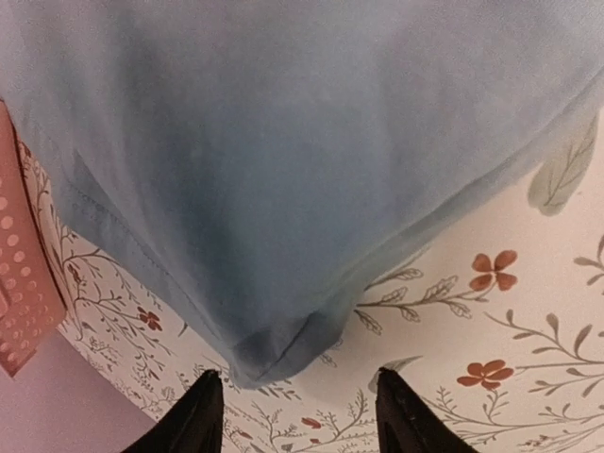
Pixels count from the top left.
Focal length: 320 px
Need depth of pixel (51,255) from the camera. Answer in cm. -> 18.9 centimeters
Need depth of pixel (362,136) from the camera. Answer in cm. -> 7.1 centimeters
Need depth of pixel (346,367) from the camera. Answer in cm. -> 11.5 centimeters
